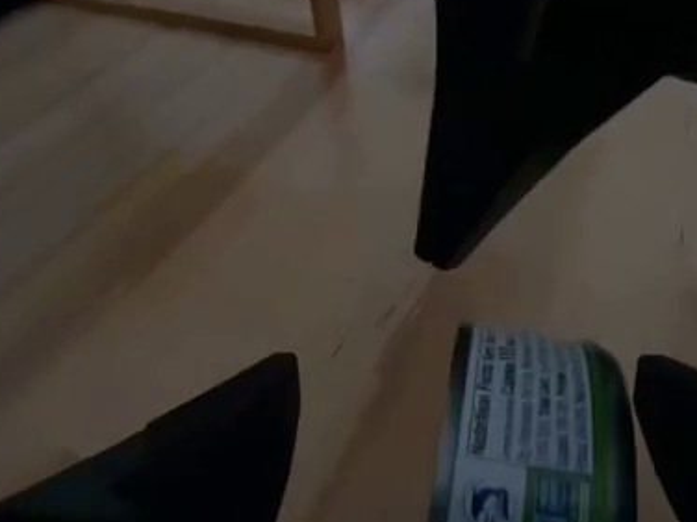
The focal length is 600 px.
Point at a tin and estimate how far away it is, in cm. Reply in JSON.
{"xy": [538, 467], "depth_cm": 9.9}
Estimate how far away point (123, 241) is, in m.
0.263
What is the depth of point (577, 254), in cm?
24.8
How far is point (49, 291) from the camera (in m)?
0.244
